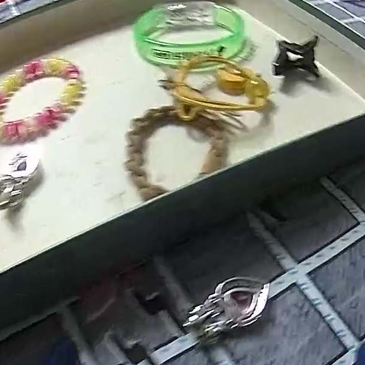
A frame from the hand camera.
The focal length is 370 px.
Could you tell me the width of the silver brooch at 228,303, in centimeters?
1.9cm

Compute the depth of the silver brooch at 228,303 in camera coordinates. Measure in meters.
0.136m

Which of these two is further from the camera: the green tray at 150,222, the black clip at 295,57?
the black clip

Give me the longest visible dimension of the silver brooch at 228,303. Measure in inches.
1.3in

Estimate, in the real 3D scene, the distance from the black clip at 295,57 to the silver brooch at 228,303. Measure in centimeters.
15.2cm

